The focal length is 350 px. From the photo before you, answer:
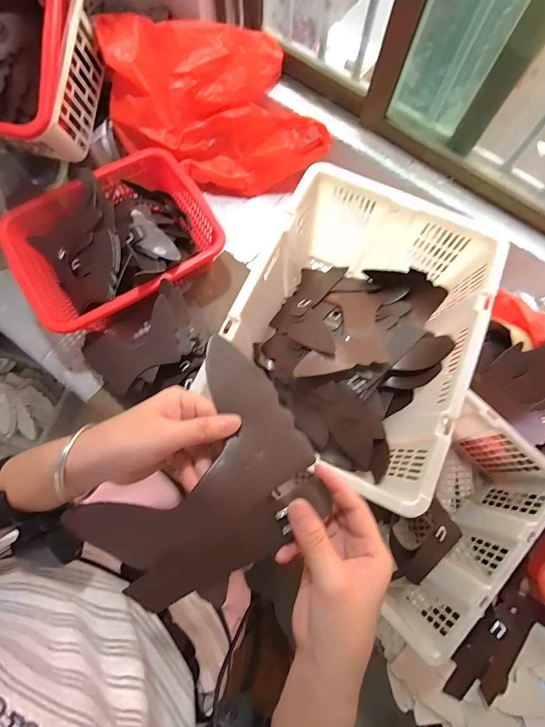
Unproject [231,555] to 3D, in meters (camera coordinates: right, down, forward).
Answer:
(-0.032, 0.149, 0.272)

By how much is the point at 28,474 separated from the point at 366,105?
2.953ft

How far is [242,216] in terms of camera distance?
0.890 meters

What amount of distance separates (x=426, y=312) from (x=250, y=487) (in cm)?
44.1

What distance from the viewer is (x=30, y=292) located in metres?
0.653

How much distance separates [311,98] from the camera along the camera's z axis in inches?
32.97

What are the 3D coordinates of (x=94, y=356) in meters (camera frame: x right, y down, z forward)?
(-0.351, -0.014, 0.688)

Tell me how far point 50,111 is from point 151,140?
0.730ft

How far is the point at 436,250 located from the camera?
20.57 inches

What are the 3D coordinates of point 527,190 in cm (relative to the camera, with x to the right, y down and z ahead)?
(55.2, -37.4, 75.3)

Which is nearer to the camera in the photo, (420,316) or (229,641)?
(229,641)

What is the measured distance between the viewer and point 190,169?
0.832 m

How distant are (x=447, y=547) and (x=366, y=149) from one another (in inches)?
32.95

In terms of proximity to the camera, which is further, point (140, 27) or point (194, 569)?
point (140, 27)

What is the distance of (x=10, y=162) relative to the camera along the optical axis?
79.2 cm

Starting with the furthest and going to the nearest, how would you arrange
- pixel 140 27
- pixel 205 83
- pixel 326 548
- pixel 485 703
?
pixel 205 83, pixel 140 27, pixel 485 703, pixel 326 548

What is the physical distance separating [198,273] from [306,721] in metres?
0.726

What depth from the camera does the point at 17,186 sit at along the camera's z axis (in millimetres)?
778

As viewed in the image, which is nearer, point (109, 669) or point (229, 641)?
point (109, 669)

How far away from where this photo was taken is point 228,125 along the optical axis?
79.8 centimetres

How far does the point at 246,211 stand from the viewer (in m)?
0.884

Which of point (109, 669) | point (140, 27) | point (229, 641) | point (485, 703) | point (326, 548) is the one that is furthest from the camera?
point (140, 27)

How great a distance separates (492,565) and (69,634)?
568mm
